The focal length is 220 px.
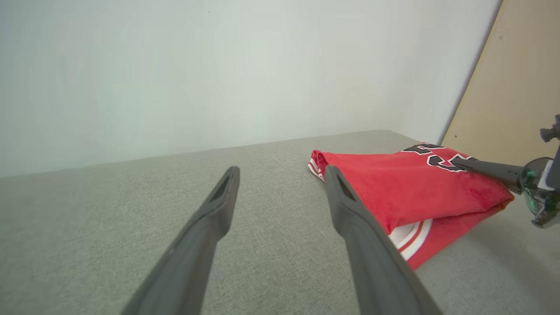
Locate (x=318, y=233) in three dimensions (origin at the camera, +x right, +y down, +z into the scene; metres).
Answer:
(0.040, 0.083, 0.218)

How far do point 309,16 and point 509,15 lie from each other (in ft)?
2.719

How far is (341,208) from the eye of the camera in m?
0.081

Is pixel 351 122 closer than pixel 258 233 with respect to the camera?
No

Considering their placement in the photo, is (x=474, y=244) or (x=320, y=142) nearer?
(x=474, y=244)

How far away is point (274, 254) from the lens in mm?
190

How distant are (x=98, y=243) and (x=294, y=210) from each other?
185 mm

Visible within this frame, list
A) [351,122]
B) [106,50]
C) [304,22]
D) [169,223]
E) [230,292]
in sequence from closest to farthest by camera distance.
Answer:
1. [230,292]
2. [169,223]
3. [106,50]
4. [304,22]
5. [351,122]

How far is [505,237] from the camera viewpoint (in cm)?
24.8

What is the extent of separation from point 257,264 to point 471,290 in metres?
0.193

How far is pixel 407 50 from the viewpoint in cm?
73.6

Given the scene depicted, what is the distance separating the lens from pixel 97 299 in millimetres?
140

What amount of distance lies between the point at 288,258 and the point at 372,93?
0.698m

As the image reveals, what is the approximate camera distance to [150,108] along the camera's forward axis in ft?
1.472

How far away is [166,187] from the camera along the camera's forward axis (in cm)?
26.3

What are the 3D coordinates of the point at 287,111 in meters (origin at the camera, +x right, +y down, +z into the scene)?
(0.023, -0.113, 0.614)

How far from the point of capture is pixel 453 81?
3.065 feet
